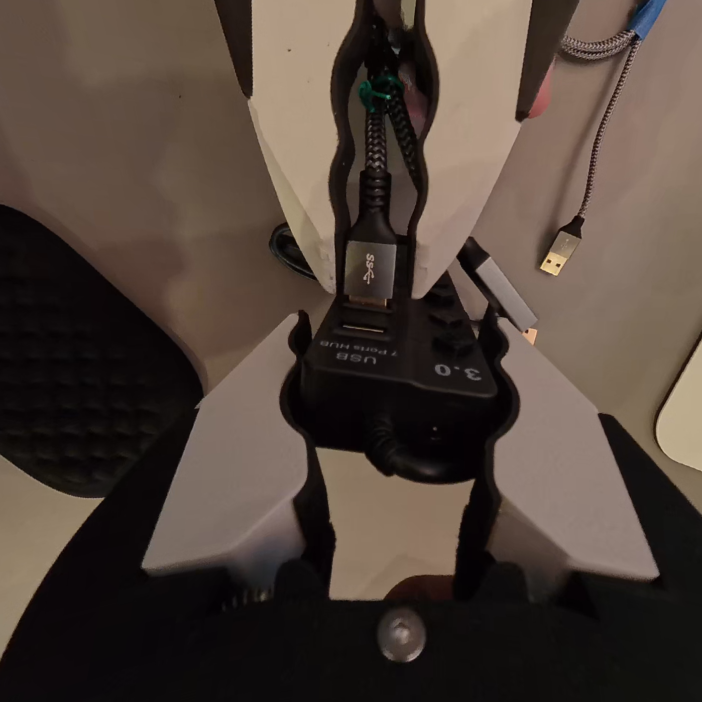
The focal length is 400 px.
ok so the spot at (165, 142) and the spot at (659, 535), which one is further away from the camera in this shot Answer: The spot at (165, 142) sits farther back.
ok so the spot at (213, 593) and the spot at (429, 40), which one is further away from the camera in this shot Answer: The spot at (429, 40) sits farther back.
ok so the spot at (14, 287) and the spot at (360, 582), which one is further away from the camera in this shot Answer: The spot at (360, 582) sits farther back.
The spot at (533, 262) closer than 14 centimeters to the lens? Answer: no
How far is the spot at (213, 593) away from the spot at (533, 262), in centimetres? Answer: Somewhere around 24.2 centimeters.
